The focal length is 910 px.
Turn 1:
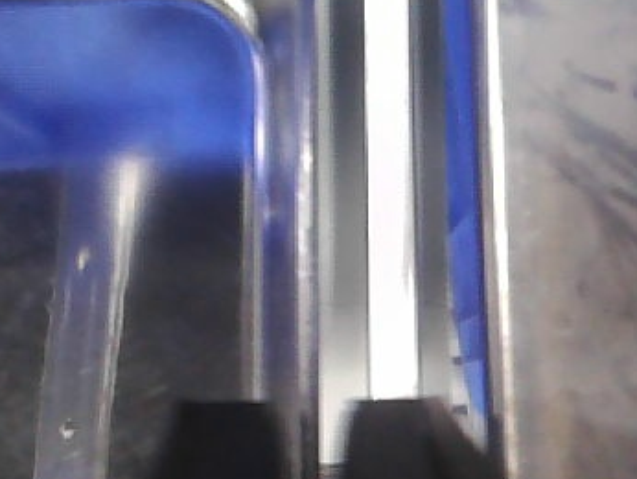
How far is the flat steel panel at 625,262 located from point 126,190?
0.086 metres
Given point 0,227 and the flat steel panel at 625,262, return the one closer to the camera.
The flat steel panel at 625,262
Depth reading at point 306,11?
0.135 metres
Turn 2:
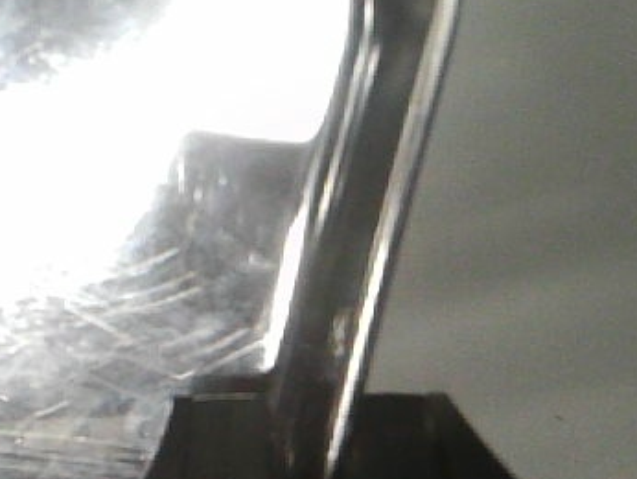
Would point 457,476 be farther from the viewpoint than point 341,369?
No
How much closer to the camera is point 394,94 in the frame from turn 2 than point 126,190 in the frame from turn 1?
0.026 metres
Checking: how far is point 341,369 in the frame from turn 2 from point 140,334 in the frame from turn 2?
0.039 metres
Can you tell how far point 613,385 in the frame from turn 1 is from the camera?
0.119 metres
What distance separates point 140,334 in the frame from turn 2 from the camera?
0.143 metres
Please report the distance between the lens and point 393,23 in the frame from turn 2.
0.141 metres
